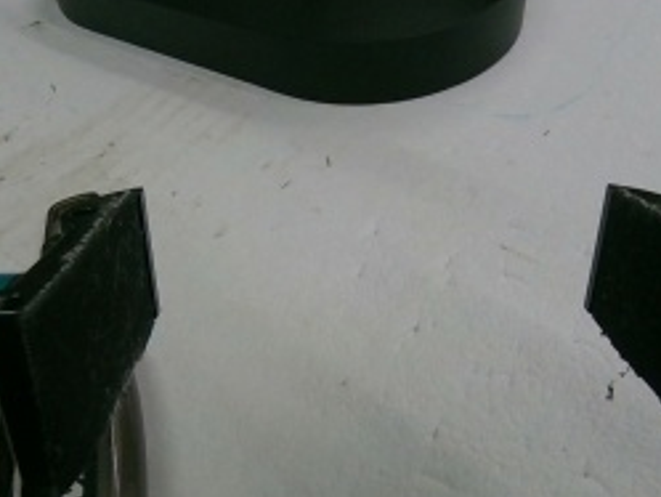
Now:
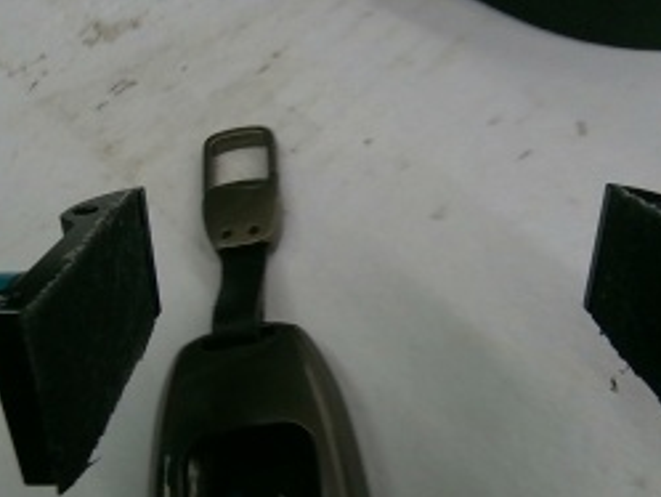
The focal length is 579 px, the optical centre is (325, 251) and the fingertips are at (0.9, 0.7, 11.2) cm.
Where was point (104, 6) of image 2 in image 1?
out of view
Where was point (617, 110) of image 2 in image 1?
[353, 146]
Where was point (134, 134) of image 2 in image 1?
out of view
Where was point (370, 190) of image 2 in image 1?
[172, 224]
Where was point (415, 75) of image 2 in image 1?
[211, 144]
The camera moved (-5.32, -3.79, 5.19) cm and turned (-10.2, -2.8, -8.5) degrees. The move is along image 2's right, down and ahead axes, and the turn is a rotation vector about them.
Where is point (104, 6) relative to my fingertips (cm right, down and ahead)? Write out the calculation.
Match in image 1: out of view, so can't triangulate
Estimated depth ~ 20.7 cm
Right of the camera = (x - centre x) * depth / focal length = (104 - 325) * 20.7 / 579 = -7.9 cm
Down from the camera = (y - centre y) * depth / focal length = (6 - 251) * 20.7 / 579 = -8.8 cm
From the fingertips = (right, down, depth) - fingertips = (-7.9, -8.8, 20.7) - (0.9, 0.7, 11.2) = (-8.8, -9.5, 9.5) cm
Would closing now pinch that exact spot? no
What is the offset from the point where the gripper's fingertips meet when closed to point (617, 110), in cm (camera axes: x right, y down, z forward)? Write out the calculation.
Match in image 1: (353, 146)
Lens distortion: small
Without the rotation = (353, 146) rotated by (10.2, 2.8, 8.5) degrees = (408, 42)
Parallax in x = 408 - 617 = -209 px
Pixels from centre = 408 - 325 = 83 px
Depth = (focal length * move right - pixels from centre * move ahead) / parallax = (579 * (-5.32) - 83 * 5.19) / (-209) = (-3080.28 - 430.77) / (-209) = -3511.05 / (-209) = 16.8 cm
Right of the camera = (x - centre x) * depth / focal length = (617 - 325) * 16.8 / 579 = 8.5 cm
Down from the camera = (y - centre y) * depth / focal length = (110 - 251) * 16.8 / 579 = -4.1 cm
From the fingertips = (right, down, depth) - fingertips = (8.5, -4.1, 16.8) - (0.9, 0.7, 11.2) = (7.6, -4.8, 5.6) cm
Would closing now pinch that exact spot? no
